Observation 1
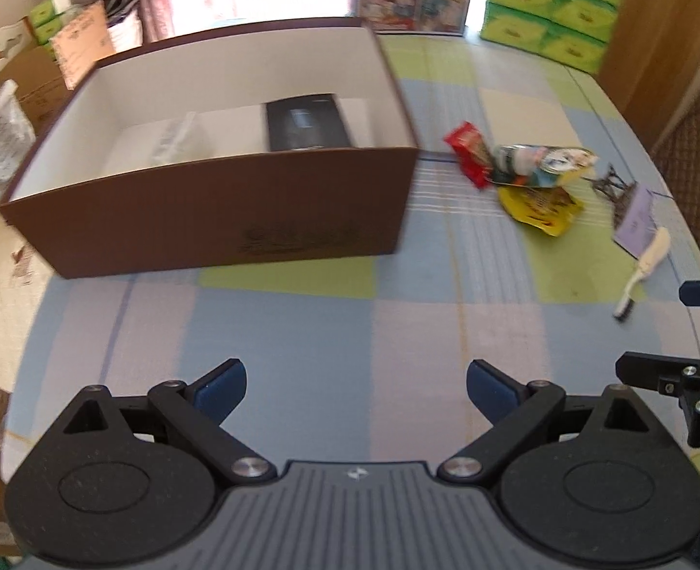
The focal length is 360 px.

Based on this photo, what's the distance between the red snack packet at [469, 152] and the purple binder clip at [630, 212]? ~21.2 centimetres.
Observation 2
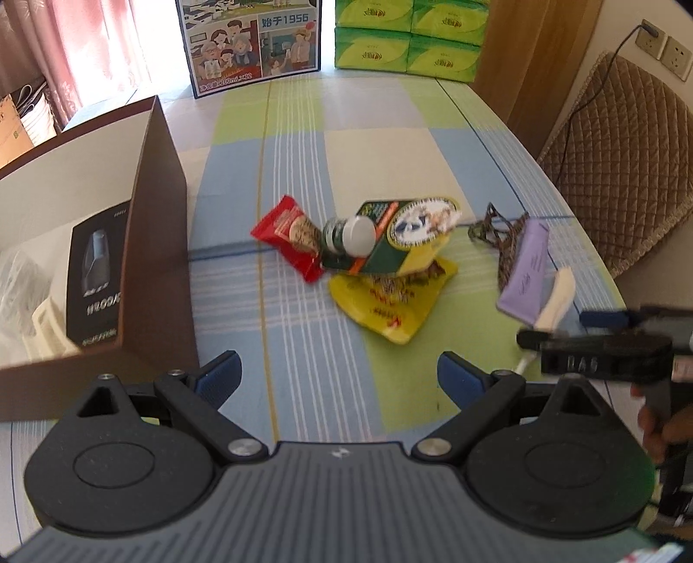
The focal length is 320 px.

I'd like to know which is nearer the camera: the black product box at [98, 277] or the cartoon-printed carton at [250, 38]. The black product box.
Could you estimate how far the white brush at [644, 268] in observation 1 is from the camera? ~28.4 centimetres.
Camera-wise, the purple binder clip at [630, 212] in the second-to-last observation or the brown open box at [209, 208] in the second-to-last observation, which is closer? The brown open box.
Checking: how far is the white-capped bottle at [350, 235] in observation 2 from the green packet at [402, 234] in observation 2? ~4.1 centimetres.
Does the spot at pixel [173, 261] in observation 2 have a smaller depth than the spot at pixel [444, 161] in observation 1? Yes.
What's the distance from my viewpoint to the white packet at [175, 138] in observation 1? ~30.1 centimetres.
